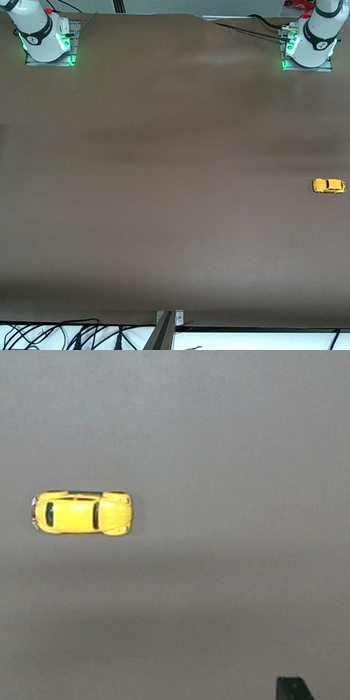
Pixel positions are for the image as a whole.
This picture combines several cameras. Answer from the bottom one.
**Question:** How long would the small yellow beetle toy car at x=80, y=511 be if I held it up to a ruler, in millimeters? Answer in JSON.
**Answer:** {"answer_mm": 108}

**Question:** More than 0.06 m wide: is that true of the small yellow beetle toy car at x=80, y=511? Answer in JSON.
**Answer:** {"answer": false}

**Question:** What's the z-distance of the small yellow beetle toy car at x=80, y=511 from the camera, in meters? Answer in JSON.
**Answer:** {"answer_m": 0.567}

